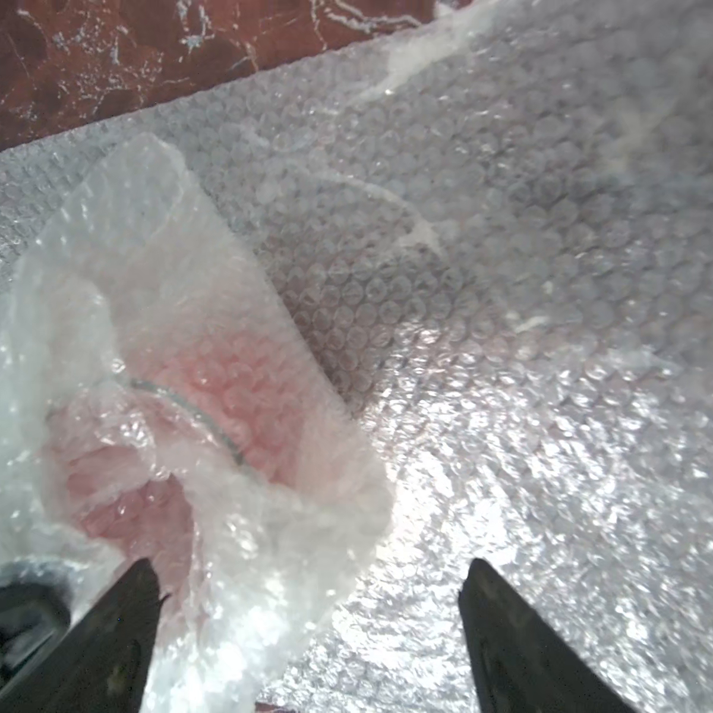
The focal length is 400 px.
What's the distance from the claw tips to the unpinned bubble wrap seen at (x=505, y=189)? 149 millimeters
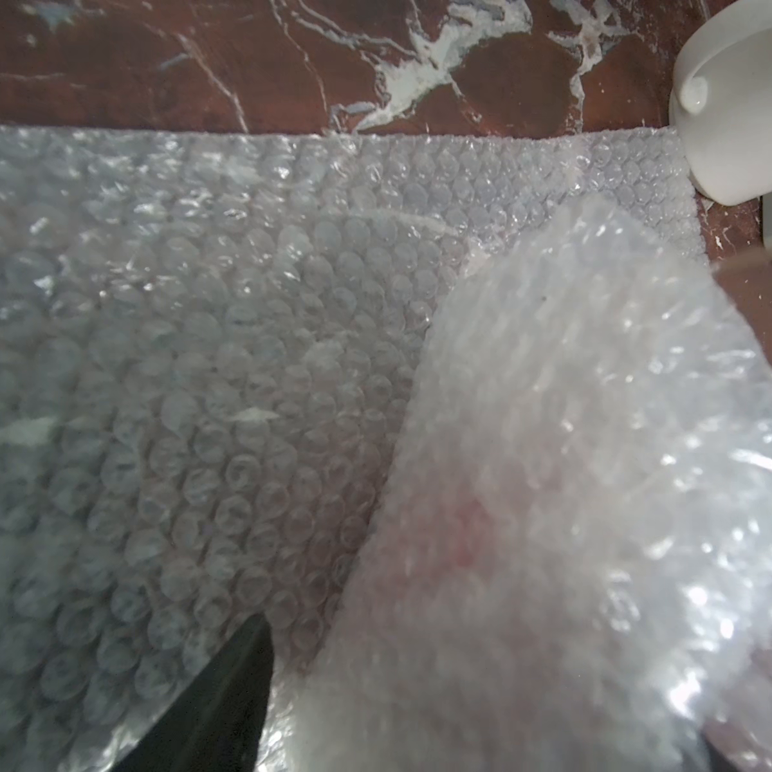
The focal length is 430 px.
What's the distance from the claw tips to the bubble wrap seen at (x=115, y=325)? 101 millimeters
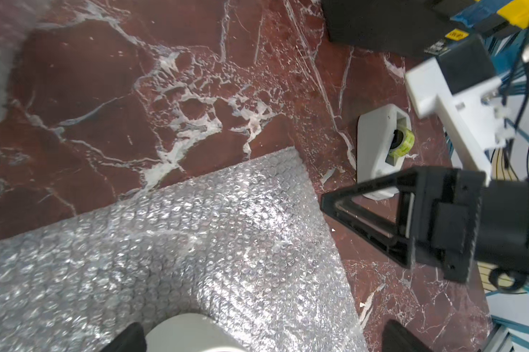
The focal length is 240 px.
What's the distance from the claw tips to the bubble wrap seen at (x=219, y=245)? 143 millimeters
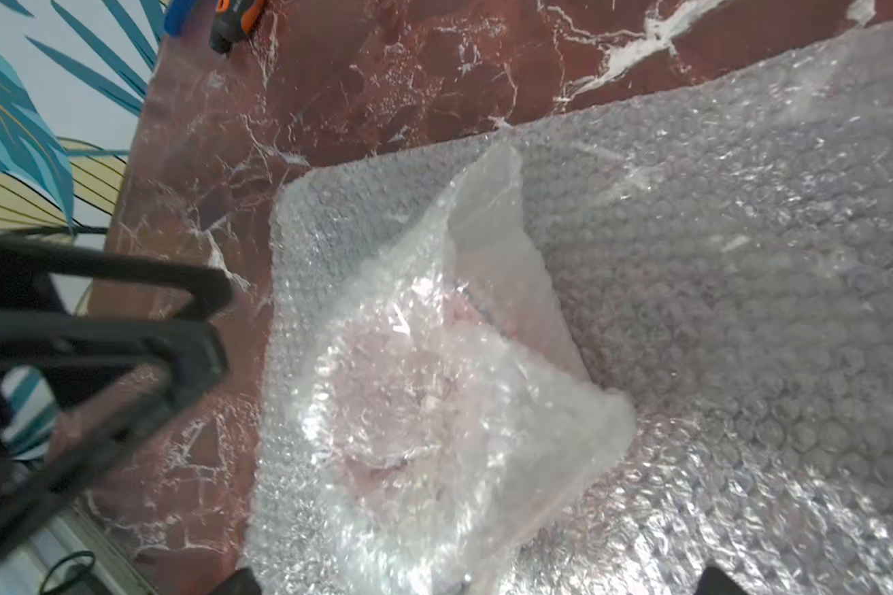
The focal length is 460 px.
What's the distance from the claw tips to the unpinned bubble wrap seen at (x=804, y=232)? 188 millimeters
